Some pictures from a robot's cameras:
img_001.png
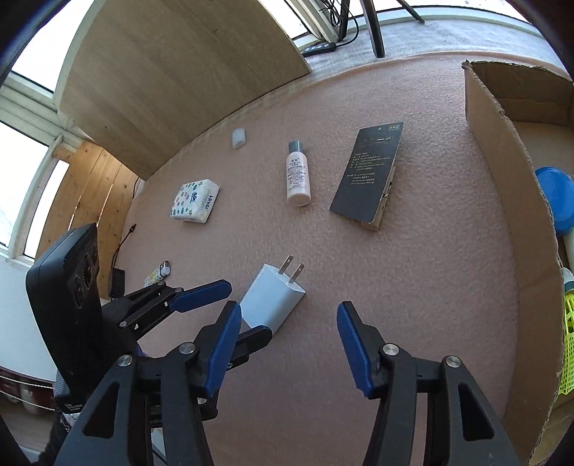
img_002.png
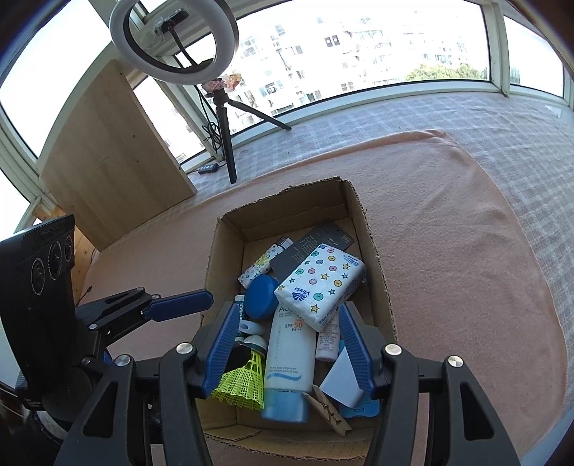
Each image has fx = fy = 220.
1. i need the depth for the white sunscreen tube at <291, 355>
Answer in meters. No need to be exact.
0.18
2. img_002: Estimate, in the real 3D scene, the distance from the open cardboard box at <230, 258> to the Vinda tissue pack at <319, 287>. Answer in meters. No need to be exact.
0.13
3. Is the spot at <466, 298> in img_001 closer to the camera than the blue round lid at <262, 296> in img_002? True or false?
True
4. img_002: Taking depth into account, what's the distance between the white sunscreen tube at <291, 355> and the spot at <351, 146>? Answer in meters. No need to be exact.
0.33
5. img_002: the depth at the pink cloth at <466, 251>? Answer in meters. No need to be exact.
0.19
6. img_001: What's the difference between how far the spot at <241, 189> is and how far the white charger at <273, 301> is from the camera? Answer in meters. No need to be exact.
0.09
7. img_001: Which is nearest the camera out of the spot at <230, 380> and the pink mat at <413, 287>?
pink mat at <413, 287>
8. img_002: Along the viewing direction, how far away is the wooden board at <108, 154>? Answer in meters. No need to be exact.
0.37
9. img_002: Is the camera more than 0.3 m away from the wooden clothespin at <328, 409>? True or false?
False
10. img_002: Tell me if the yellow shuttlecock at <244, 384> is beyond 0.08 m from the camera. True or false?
True
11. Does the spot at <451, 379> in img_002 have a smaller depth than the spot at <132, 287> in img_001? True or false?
True
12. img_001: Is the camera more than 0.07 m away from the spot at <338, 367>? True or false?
True
